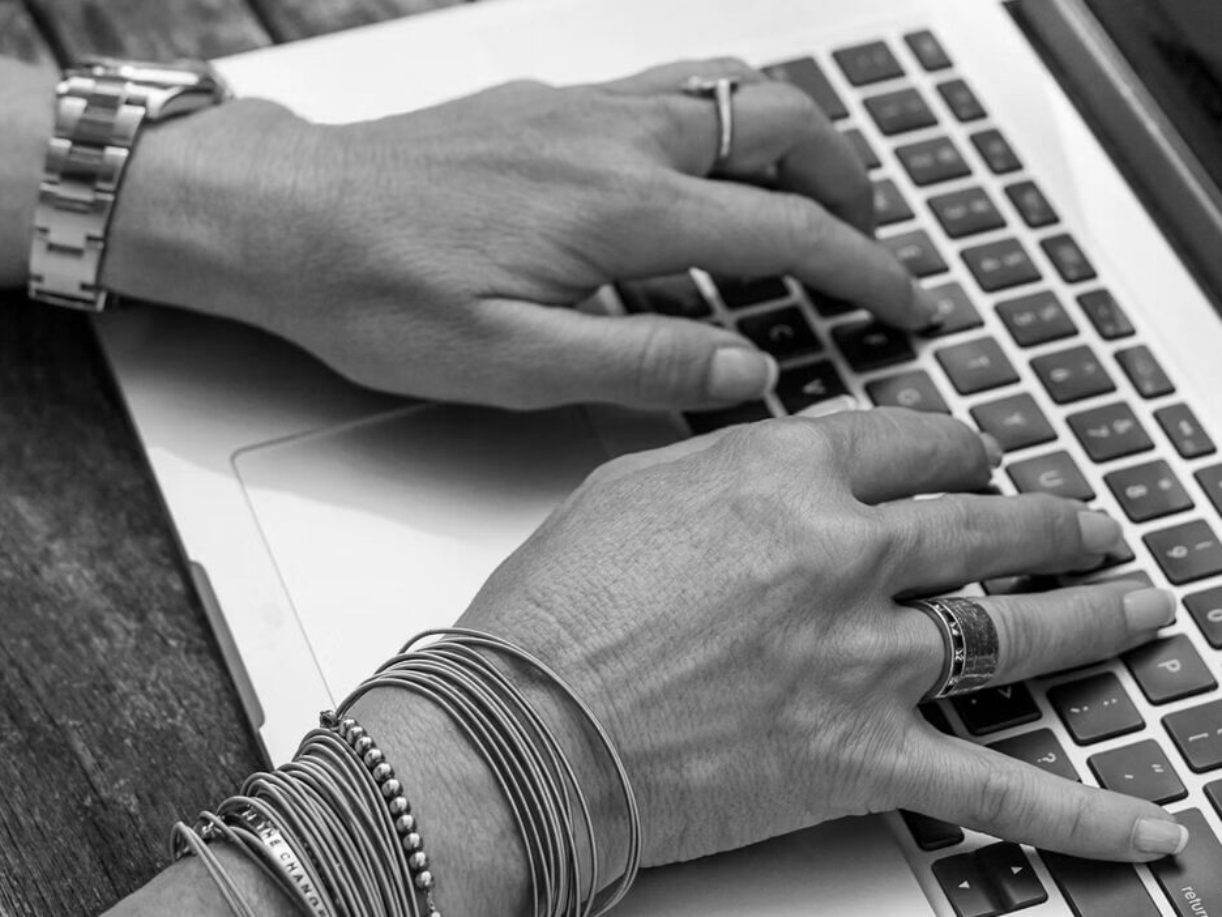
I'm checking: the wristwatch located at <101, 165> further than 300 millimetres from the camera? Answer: Yep.
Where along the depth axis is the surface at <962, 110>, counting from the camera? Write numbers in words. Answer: Seven hundred sixteen millimetres.
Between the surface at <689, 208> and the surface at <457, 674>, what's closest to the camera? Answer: The surface at <457, 674>.
